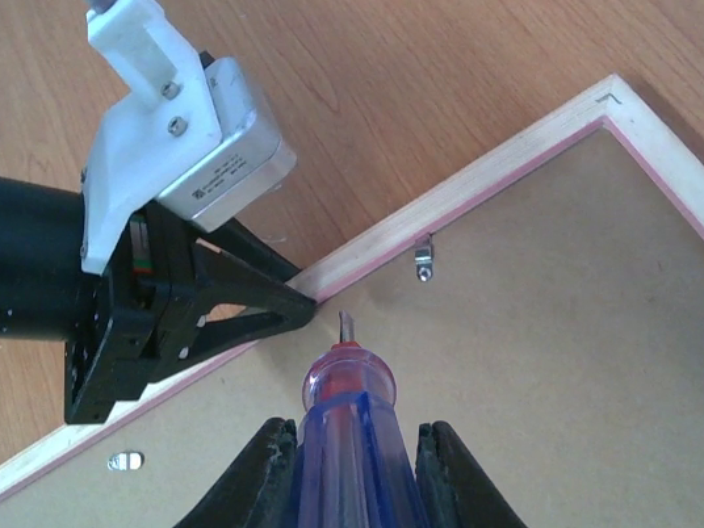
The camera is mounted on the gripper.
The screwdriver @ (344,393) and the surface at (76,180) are 325 mm apart.
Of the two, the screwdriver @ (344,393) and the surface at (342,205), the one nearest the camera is the screwdriver @ (344,393).
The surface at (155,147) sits 152 mm from the camera.
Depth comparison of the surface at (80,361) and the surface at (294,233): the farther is the surface at (294,233).
